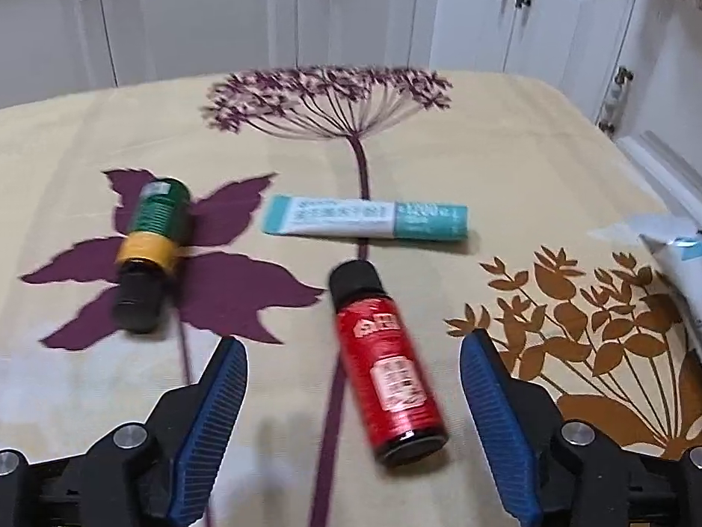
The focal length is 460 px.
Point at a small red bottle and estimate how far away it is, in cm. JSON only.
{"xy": [402, 419], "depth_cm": 12.0}
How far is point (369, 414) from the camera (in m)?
0.127
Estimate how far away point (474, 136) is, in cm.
26.2
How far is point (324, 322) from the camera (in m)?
0.166
